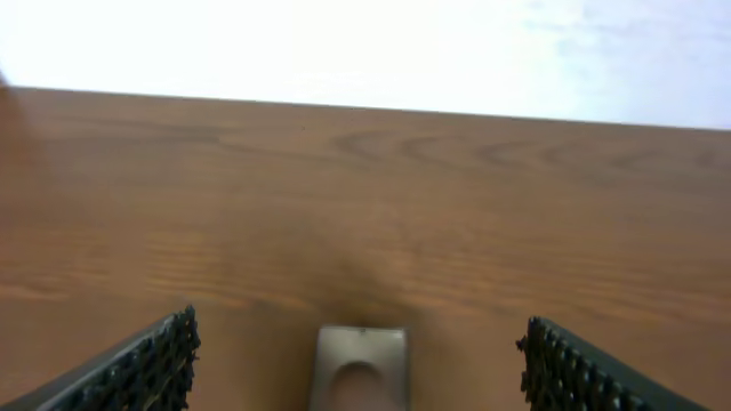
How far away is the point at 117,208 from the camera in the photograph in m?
0.411

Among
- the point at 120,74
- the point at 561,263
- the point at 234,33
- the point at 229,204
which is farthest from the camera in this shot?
the point at 120,74

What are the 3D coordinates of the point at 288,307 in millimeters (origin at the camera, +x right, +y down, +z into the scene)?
(-73, 93, 337)

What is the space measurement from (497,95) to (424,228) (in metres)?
0.283

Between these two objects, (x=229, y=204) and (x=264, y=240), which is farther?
(x=229, y=204)

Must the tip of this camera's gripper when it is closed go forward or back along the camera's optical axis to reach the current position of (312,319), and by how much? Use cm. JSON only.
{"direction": "forward", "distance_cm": 23.6}

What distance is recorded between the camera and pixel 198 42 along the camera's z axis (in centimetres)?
52.0

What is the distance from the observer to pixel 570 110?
58.4cm

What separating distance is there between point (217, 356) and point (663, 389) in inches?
12.28

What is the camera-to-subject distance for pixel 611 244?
0.415 metres

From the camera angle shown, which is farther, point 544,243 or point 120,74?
point 120,74

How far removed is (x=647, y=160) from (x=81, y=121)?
81.4 cm

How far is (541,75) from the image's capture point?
54.5cm

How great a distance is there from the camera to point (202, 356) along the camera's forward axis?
302 mm

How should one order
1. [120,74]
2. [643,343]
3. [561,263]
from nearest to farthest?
1. [643,343]
2. [561,263]
3. [120,74]

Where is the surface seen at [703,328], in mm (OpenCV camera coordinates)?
(315, 116, 346)

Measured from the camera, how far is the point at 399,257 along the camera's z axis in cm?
38.6

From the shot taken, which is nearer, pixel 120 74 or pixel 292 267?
pixel 292 267

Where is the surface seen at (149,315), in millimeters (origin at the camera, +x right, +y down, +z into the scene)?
(-193, 97, 324)

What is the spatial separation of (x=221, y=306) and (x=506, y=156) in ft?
1.334

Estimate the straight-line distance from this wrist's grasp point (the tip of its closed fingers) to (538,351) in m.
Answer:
0.042

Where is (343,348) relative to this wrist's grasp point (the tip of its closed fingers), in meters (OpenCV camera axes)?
(-0.020, 0.085, 0.212)

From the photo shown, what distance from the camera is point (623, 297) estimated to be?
36.6cm

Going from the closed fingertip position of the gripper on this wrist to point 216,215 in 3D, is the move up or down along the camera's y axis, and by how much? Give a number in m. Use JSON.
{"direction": "up", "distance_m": 0.023}

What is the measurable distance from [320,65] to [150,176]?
0.897ft

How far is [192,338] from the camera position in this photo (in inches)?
3.67

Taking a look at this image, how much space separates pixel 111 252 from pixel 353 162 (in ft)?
0.941
